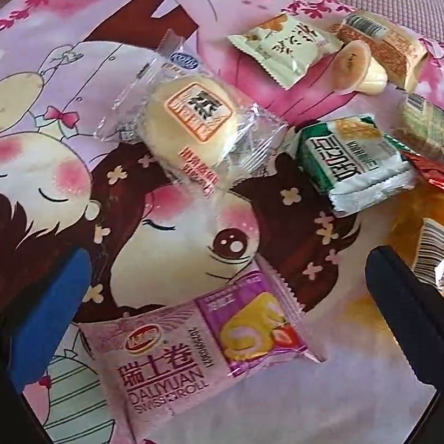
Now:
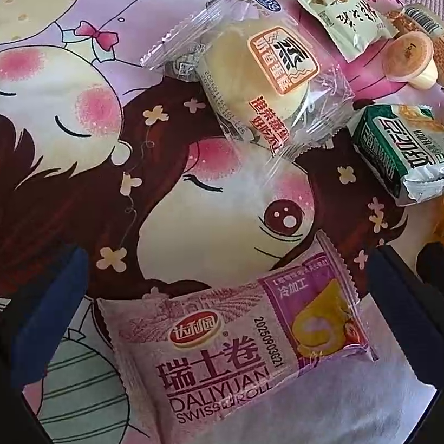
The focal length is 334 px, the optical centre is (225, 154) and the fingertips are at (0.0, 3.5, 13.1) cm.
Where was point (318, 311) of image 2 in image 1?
[244, 321]
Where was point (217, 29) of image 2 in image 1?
[144, 97]
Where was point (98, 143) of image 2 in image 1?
[74, 204]
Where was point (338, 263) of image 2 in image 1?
[275, 278]
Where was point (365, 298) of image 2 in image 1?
[318, 306]
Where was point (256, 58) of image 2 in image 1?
[174, 116]
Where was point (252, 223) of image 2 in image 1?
[202, 253]
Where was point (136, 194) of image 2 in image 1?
[106, 241]
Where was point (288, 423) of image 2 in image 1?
[254, 422]
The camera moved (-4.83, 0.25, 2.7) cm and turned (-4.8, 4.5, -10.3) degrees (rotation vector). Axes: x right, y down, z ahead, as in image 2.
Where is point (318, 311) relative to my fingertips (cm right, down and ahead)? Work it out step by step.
Match in image 1: (244, 321)
Lens distortion: too large to triangulate
Depth ≈ 10.9 cm
Right of the camera ≈ 3.4 cm
Down from the camera ≈ 5.8 cm
From the fingertips = (right, down, depth) − fingertips = (3.4, 5.8, 10.9) − (0.0, 3.5, 13.1) = (3.4, 2.3, -2.2) cm
Between the fingers? maybe
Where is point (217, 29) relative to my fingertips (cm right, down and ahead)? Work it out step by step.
Match in image 1: (144, 97)
Lens distortion: small
Without the rotation = (144, 97) rotated by (4.8, -4.5, 10.3) degrees = (128, 50)
Parallax in x = 128 − 217 = -89 px
Pixels from centre = 128 − 225 = -97 px
Depth = (focal length × move right − pixels from centre × move ahead) / parallax = (334 × (-4.83) − (-97) × 2.7) / (-89) = (-1613.22 − (-261.9)) / (-89) = -1351.32 / (-89) = 15.2 cm
Right of the camera ≈ -0.4 cm
Down from the camera ≈ -6.0 cm
From the fingertips = (right, down, depth) − fingertips = (-0.4, -6.0, 15.2) − (0.0, 3.5, 13.1) = (-0.4, -9.5, 2.1) cm
Between the fingers? no
